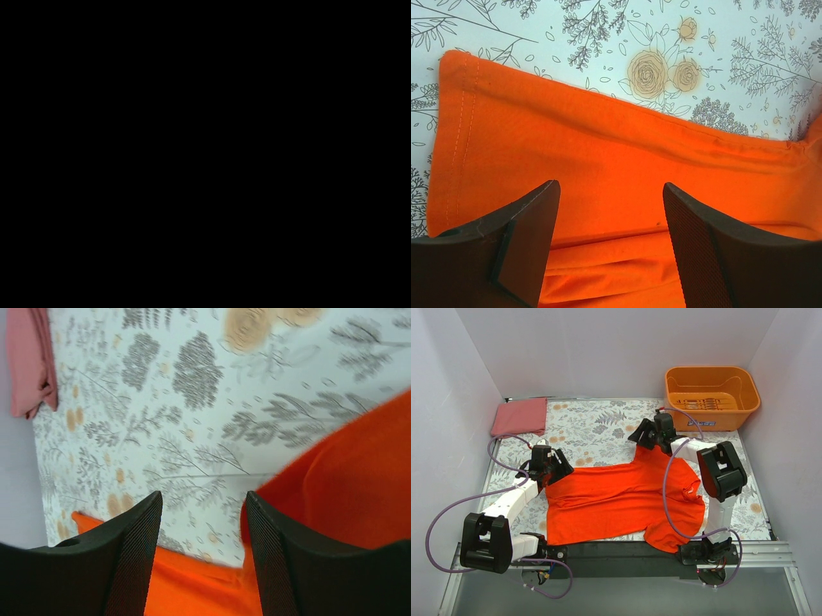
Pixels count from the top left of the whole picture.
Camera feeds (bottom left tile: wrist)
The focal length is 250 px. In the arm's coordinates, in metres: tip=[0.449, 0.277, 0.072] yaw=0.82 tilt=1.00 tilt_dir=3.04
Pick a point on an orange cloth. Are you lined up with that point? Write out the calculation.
Orange cloth: pixel (359, 475)
Where the gripper would land if it went straight down: (256, 483)
Offset right in the picture ≈ 0.069 m
Offset up in the picture ≈ 0.015 m
Picture right, in the arm's axes = (cos(yaw), sin(yaw)) = (cos(0.82), sin(0.82)) = (0.682, 0.731)
Picture up, in the arm's axes = (-sin(yaw), cos(yaw)) = (-0.731, 0.682)
Move = offset right × picture right + offset up × picture up = 0.069 × (0.682, 0.731) + 0.015 × (-0.731, 0.682) = (0.036, 0.061) m
Goal = tip + move = (0.449, 0.277) + (0.036, 0.061) = (0.485, 0.338) m
Length of the move = √(0.036² + 0.061²) = 0.071 m
Lined up (within 0.02 m)? 0.071 ≥ 0.02, so no
